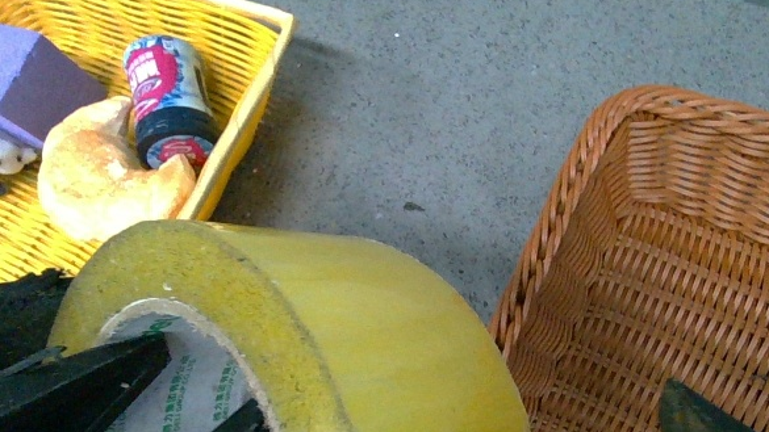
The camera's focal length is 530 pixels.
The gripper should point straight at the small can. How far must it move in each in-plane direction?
167 millimeters to the left and 20 millimeters up.
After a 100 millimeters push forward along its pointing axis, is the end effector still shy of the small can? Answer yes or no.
Yes.
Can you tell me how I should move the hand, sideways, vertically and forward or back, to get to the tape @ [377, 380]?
15 millimeters to the left, 15 millimeters up and 14 millimeters back.
